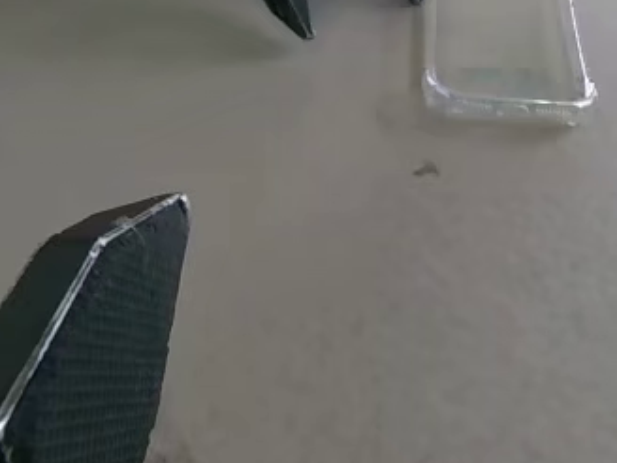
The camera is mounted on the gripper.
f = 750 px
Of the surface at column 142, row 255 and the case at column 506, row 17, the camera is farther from the case at column 506, row 17.
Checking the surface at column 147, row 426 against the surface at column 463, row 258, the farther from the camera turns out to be the surface at column 463, row 258.
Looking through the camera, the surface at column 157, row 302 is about 9.2 cm away.
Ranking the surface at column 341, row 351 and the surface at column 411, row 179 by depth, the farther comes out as the surface at column 411, row 179.
